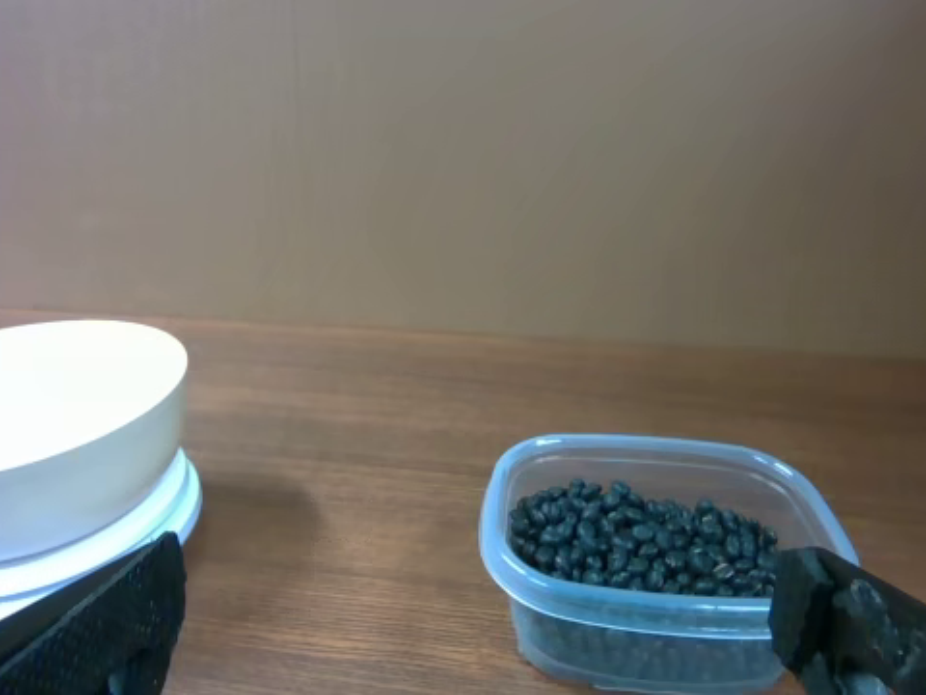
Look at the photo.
tool tip to the white bowl at (29, 412):
405 mm.
